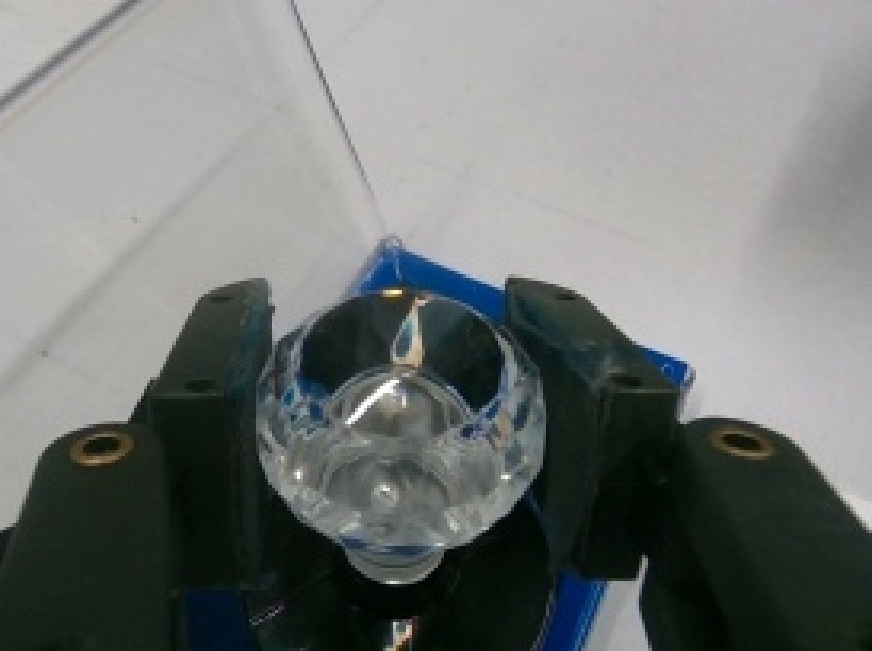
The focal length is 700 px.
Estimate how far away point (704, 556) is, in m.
0.070
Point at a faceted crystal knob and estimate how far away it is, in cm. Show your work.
Pixel: (400, 397)
Opposite edges: (295, 508), (506, 333)
Span in pixels = sqrt((506 - 295)**2 + (508 - 333)**2) = 274 px
Actual span ~ 3.7 cm
Depth = focal length * actual span / span in pixels = 700 * 3.7 / 274 = 9.5 cm
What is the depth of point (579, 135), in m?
0.235
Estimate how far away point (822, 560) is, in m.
0.061
